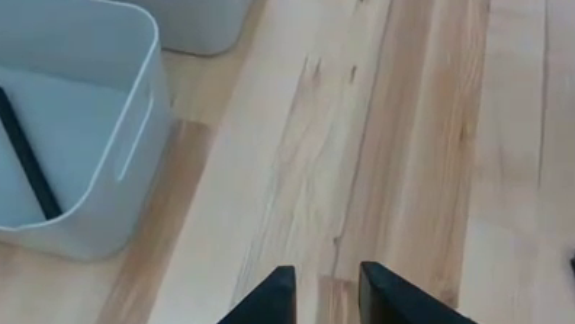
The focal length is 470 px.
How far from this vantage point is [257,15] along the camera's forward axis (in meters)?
0.38

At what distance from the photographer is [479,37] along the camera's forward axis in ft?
1.24

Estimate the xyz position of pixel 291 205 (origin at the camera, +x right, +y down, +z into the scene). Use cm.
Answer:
(0.2, 2.9, 30.5)

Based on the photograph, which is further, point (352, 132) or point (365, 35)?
point (365, 35)

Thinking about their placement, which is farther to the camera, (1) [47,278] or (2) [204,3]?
(2) [204,3]

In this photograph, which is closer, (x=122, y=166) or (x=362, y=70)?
(x=122, y=166)

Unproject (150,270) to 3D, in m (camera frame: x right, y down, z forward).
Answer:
(-0.084, 0.067, 0.282)

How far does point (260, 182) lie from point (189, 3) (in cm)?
12.4

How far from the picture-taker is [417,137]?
0.33 metres

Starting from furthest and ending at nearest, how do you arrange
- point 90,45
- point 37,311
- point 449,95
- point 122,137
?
point 449,95 > point 90,45 > point 37,311 > point 122,137

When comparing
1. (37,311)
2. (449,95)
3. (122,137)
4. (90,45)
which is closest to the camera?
(122,137)

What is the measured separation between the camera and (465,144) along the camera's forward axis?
330 millimetres

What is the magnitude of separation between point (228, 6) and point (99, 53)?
92 millimetres

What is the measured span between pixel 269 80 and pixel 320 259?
0.14 metres

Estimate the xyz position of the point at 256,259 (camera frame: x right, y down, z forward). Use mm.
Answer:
(-19, 60, 287)

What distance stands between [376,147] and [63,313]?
0.739 feet

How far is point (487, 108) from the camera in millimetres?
345

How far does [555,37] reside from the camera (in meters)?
0.38

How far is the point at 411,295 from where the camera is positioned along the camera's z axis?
0.09 metres

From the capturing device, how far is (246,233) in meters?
0.29

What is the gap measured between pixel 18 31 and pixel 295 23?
19.6 cm

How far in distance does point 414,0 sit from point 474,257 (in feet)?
0.71

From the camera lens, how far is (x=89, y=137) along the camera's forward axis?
0.32 meters
